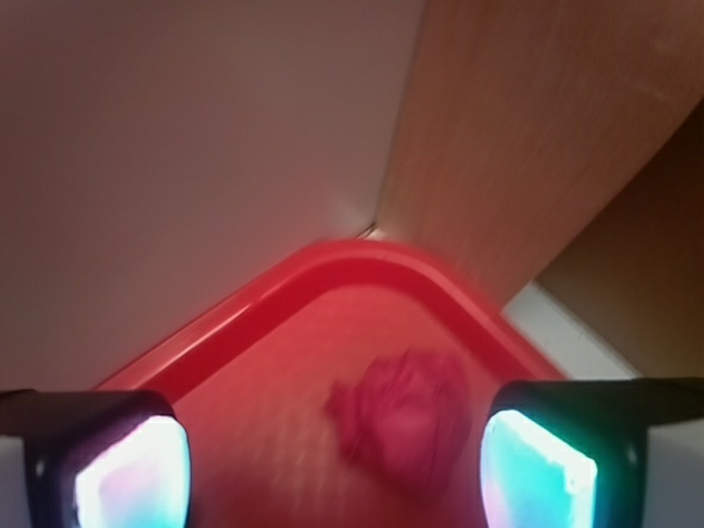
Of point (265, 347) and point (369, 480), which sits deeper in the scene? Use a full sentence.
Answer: In this photo, of point (265, 347) and point (369, 480), the more distant one is point (265, 347).
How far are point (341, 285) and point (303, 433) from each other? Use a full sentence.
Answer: The actual distance between point (341, 285) and point (303, 433) is close to 66 mm.
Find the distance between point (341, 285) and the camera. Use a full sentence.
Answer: The range from the camera to point (341, 285) is 181 mm.
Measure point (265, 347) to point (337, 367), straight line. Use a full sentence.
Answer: From point (265, 347) to point (337, 367) it is 31 mm.
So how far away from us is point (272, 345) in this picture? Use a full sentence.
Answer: Relative to the camera, point (272, 345) sits at a depth of 164 mm.
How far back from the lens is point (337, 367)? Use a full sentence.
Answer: Point (337, 367) is at a depth of 162 mm.
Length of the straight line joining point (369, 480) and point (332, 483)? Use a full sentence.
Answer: A straight line from point (369, 480) to point (332, 483) would be 14 mm long.
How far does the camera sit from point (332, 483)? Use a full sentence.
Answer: Point (332, 483) is at a depth of 139 mm.
